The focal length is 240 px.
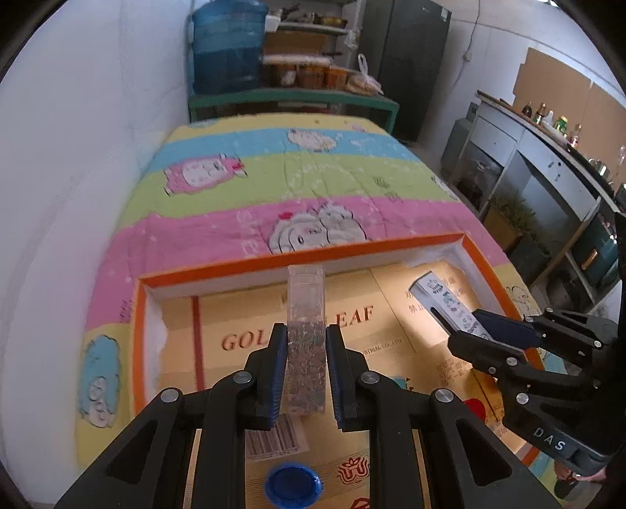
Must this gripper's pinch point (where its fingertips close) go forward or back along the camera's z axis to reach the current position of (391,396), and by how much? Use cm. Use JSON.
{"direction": "back", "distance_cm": 6.3}

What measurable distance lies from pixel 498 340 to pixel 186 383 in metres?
0.215

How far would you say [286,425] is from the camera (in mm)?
121

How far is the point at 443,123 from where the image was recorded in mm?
1622

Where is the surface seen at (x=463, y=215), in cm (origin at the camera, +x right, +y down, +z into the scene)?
(23.3, -8.0, 30.4)

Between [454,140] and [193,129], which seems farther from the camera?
[454,140]

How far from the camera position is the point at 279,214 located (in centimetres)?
24.6

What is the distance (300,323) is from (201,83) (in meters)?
0.908

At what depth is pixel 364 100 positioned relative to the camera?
2.467 feet

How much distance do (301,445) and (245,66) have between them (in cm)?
96.8

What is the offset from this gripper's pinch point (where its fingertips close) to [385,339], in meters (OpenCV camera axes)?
(0.056, 0.017, 0.036)

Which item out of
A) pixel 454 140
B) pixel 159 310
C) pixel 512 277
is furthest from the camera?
pixel 454 140

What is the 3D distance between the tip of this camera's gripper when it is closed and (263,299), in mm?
59

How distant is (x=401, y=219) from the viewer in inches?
10.55

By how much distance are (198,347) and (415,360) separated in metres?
0.154

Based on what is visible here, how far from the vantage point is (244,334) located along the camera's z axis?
15.9 cm

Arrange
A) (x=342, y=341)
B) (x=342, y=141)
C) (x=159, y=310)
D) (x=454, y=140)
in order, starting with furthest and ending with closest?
(x=454, y=140) → (x=342, y=141) → (x=159, y=310) → (x=342, y=341)

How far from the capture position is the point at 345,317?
0.176 m

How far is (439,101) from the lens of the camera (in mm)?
1557

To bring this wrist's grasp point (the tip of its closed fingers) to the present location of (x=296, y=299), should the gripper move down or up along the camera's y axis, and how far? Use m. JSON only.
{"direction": "up", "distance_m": 0.018}

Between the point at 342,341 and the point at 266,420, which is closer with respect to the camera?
the point at 266,420

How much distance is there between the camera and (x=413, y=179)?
0.345 m

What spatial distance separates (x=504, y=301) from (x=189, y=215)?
1.094 ft

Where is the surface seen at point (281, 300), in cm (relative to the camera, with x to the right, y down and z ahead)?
(-2.0, 2.4, 17.9)

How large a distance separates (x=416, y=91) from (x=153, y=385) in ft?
7.565

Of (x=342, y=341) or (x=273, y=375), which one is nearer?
(x=273, y=375)

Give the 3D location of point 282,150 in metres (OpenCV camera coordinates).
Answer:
(-0.042, -0.185, 0.348)
